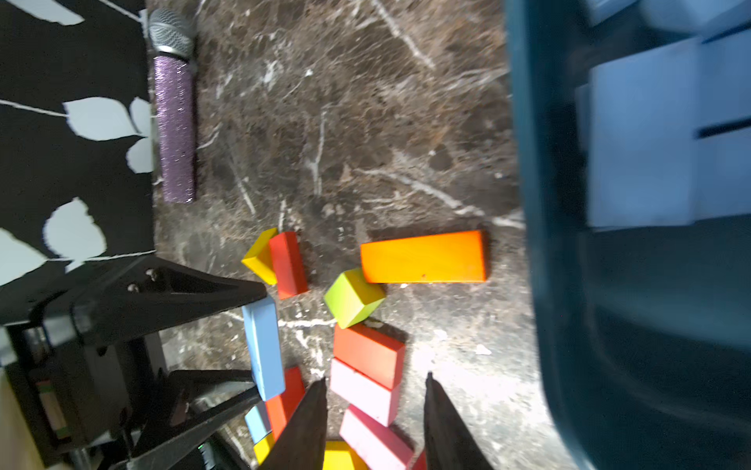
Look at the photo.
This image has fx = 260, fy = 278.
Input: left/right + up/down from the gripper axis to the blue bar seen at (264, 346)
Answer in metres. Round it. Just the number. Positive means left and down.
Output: 0.07, 0.04
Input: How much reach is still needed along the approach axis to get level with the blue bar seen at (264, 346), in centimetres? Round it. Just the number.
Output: 5
